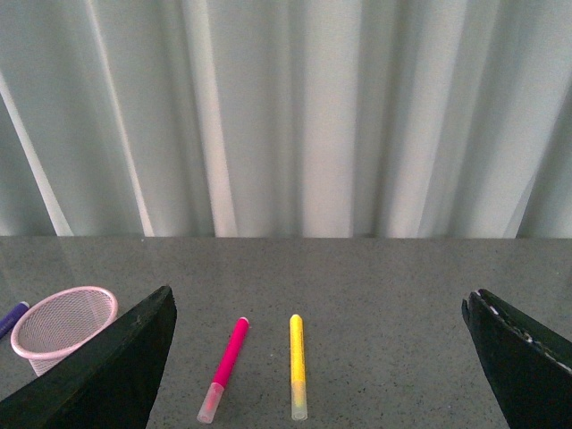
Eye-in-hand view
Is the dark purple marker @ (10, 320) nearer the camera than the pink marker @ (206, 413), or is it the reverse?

pink marker

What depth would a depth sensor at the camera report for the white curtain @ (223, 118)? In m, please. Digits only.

0.532

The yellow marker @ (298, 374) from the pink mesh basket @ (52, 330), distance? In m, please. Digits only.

0.259

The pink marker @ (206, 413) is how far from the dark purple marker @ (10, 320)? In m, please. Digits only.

0.320

